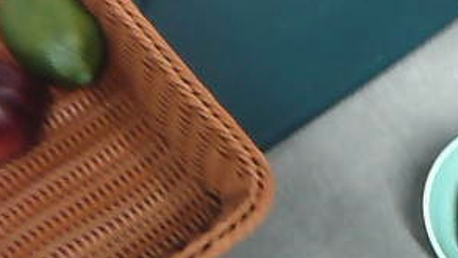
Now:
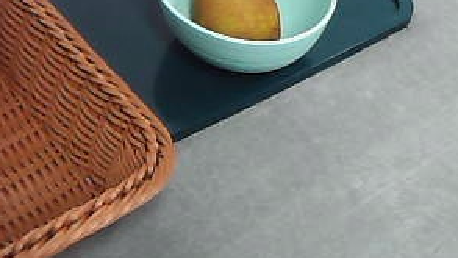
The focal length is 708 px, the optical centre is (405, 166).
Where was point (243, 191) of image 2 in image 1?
[339, 190]
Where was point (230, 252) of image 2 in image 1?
[330, 251]
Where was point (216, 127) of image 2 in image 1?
[314, 124]
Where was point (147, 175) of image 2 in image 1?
[252, 206]
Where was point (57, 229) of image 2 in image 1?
out of view
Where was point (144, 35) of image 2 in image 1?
[245, 31]
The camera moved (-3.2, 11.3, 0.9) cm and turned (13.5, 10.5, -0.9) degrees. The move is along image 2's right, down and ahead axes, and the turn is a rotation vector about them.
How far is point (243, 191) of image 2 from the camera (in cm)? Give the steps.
Match in image 1: (339, 190)
Lens distortion: small
Without the rotation = (339, 190) rotated by (-13.5, -10.5, 0.9) degrees = (197, 364)
Disparity in y = 364 - 191 = 173 px
Pixels from centre = 364 - 166 = 198 px
Depth = (focal length * move down - pixels from centre * move ahead) / disparity = (708 * 11.3 - 198 * 0.9) / 173 = (8000.4 - 178.2) / 173 = 7822.2 / 173 = 45.2 cm
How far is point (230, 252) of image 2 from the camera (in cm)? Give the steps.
Match in image 1: (330, 251)
Lens distortion: small
Without the rotation = (330, 251) rotated by (-13.5, -10.5, 0.9) degrees = (182, 434)
Disparity in y = 434 - 252 = 182 px
Pixels from centre = 434 - 166 = 268 px
Depth = (focal length * move down - pixels from centre * move ahead) / disparity = (708 * 11.3 - 268 * 0.9) / 182 = (8000.4 - 241.2) / 182 = 7759.2 / 182 = 42.6 cm
